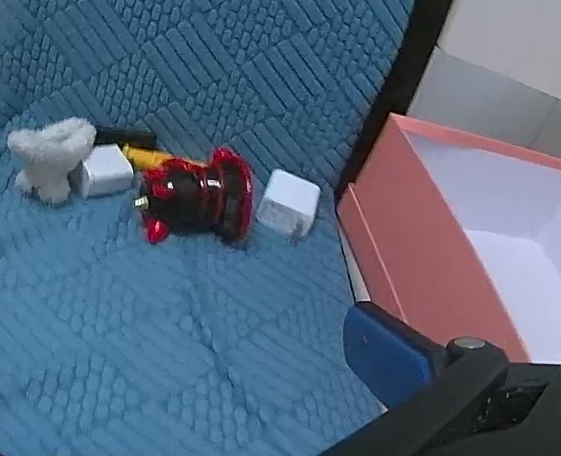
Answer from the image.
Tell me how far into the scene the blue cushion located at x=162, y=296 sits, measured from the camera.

423mm

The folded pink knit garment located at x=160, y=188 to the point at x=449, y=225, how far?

folded pink knit garment not visible

